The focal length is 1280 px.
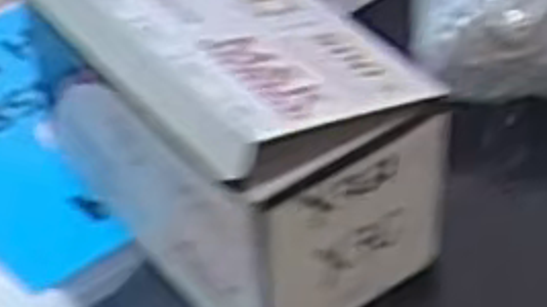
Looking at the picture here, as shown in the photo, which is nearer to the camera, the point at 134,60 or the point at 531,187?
the point at 134,60

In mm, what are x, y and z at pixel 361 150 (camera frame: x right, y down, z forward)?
(32, -1, 465)

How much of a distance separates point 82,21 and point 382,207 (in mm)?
138

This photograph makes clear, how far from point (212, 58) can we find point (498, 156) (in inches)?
7.81

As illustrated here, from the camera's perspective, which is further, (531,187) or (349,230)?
(531,187)

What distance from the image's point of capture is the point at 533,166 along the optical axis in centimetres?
63.1

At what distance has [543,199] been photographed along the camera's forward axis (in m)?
0.644

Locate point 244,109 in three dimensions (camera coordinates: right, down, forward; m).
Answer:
(-0.010, -0.015, 0.450)

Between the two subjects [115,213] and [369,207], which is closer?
[369,207]

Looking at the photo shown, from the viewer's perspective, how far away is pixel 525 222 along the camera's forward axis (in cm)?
64.8

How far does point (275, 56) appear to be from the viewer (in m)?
0.489

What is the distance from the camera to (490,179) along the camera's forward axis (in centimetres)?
62.8

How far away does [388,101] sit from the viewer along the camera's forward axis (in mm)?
471

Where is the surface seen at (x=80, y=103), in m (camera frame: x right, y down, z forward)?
(-0.083, -0.022, 0.552)

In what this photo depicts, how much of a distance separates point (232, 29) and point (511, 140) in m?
0.181

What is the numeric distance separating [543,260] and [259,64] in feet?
0.823

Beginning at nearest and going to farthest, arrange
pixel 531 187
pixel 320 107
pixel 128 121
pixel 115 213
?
pixel 320 107
pixel 128 121
pixel 115 213
pixel 531 187

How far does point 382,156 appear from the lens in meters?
0.476

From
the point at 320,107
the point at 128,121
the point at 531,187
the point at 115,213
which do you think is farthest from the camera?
the point at 531,187

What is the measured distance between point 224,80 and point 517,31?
173mm

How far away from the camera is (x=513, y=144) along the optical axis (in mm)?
618

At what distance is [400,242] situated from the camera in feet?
1.693

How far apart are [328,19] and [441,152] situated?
0.074 meters
